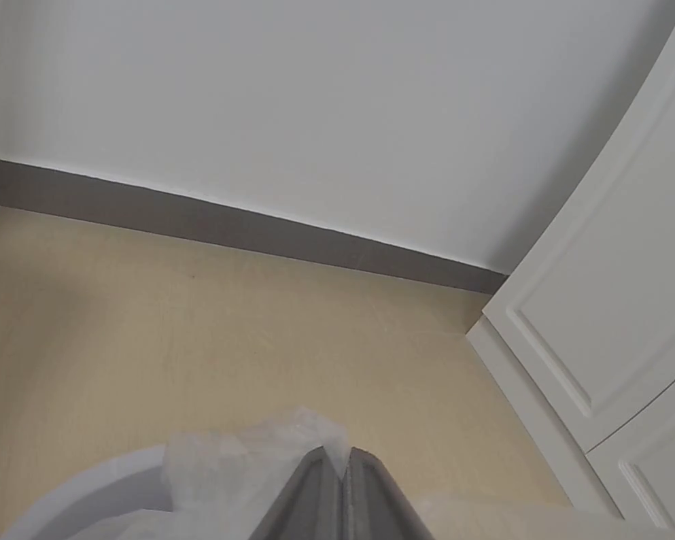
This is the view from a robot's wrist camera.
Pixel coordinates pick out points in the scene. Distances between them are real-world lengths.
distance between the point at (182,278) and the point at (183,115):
280 mm
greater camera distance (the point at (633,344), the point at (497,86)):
the point at (497,86)
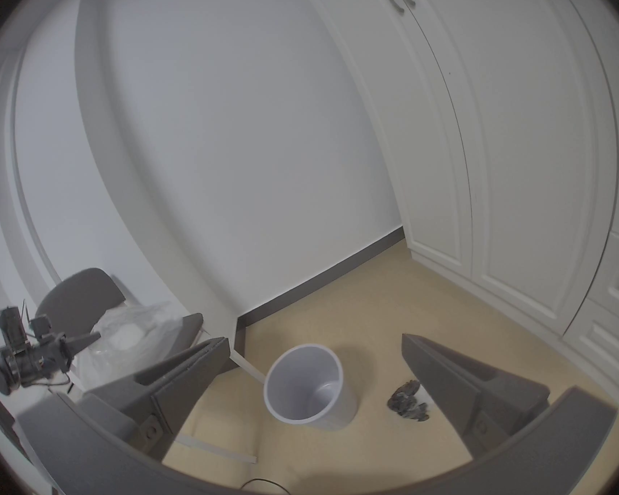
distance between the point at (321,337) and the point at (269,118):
1047 mm
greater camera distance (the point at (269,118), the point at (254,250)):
the point at (254,250)
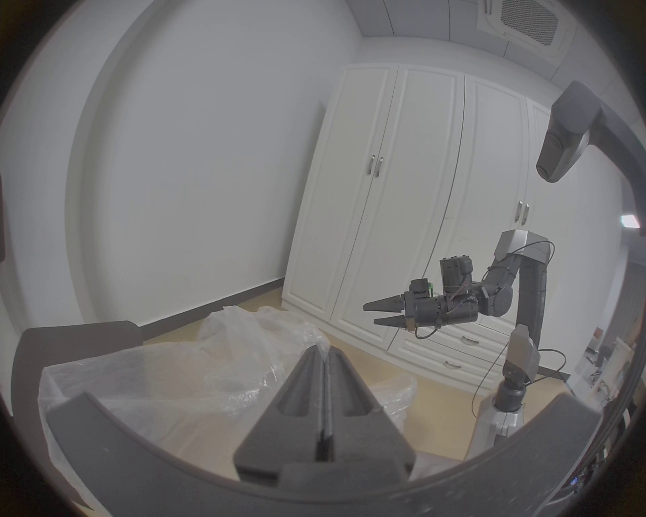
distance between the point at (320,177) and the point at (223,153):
552 mm
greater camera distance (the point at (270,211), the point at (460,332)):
the point at (270,211)
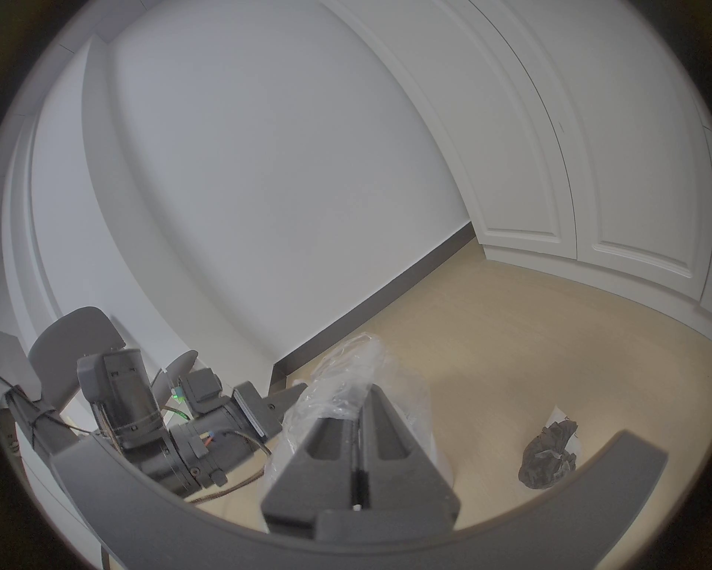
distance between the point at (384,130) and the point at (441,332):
845 mm
